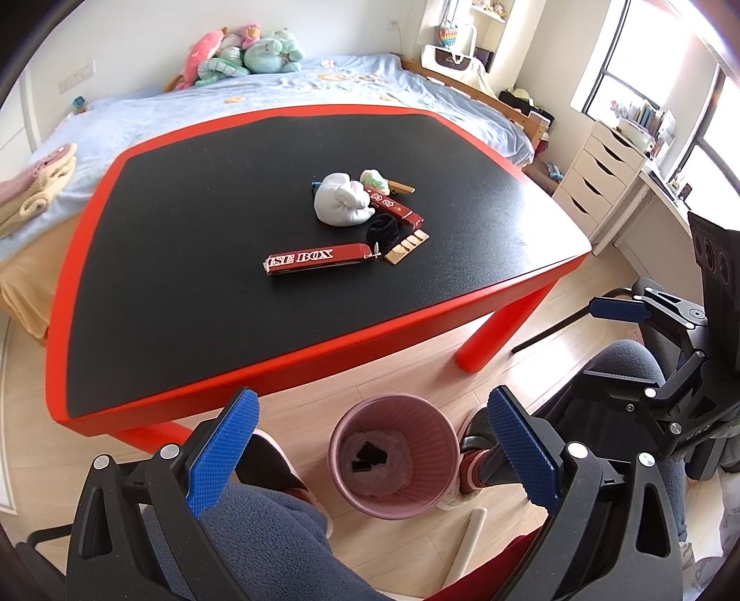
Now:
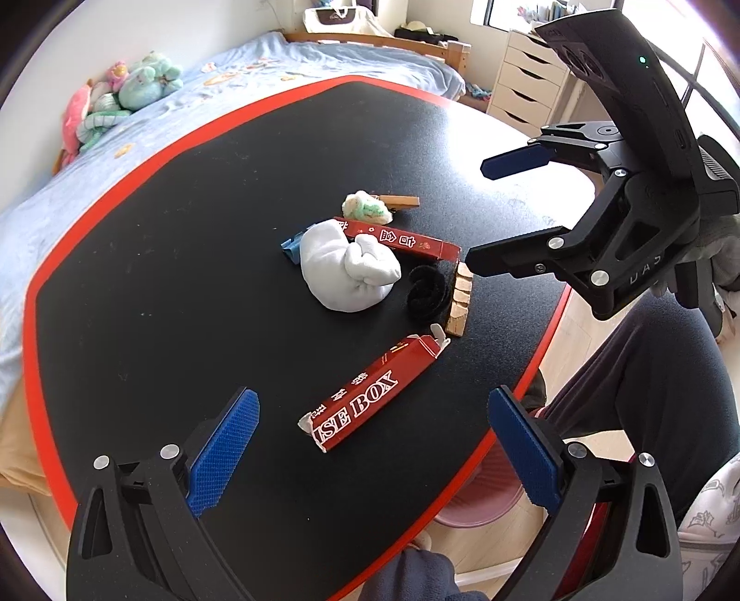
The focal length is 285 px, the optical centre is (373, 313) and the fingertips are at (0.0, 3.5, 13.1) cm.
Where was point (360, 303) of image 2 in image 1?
[337, 217]
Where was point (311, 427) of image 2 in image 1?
[269, 257]
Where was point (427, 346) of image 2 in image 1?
[362, 249]
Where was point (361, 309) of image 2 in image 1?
[338, 224]
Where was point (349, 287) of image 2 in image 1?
[334, 204]
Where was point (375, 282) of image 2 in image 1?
[349, 205]
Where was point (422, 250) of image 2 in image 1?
[395, 211]
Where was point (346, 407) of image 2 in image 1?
[295, 254]
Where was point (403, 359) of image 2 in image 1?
[344, 249]
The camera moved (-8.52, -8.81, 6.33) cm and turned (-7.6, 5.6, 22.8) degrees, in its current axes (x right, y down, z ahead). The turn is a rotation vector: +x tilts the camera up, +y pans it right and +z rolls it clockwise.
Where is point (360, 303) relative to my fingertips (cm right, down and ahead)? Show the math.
Same point in image 1: (337, 217)
Lens distortion: small
With the camera's turn undone = (337, 217) rotated by (7.6, -5.6, -22.8) degrees = (261, 200)
Parallax in y = 200 - 303 = -103 px
Pixels from centre = 200 - 313 = -113 px
Depth = (focal length * move down - pixels from centre * move ahead) / parallax = (285 * (-8.81) - (-113) * 6.33) / (-103) = (-2510.85 - (-715.29)) / (-103) = -1795.56 / (-103) = 17.4 cm
Right of the camera = (x - centre x) * depth / focal length = (360 - 373) * 17.4 / 285 = -0.8 cm
Down from the camera = (y - centre y) * depth / focal length = (303 - 313) * 17.4 / 285 = -0.6 cm
From the fingertips = (right, down, depth) - fingertips = (-0.8, -0.6, 17.4) - (0.0, 3.5, 13.1) = (-0.8, -4.1, 4.3) cm
Between the fingers? no
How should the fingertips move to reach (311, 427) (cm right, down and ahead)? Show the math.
Same point in image 1: (269, 257)
Lens distortion: small
With the camera's turn undone = (269, 257) rotated by (7.6, -5.6, -22.8) degrees = (211, 268)
Parallax in y = 268 - 427 = -159 px
Pixels from centre = 268 - 313 = -45 px
Depth = (focal length * move down - pixels from centre * move ahead) / parallax = (285 * (-8.81) - (-45) * 6.33) / (-159) = (-2510.85 - (-284.85)) / (-159) = -2226 / (-159) = 14.0 cm
Right of the camera ≈ -3.3 cm
Down from the camera ≈ 6.1 cm
From the fingertips = (right, down, depth) - fingertips = (-3.3, 6.1, 14.0) - (0.0, 3.5, 13.1) = (-3.3, 2.6, 0.9) cm
Between the fingers? no
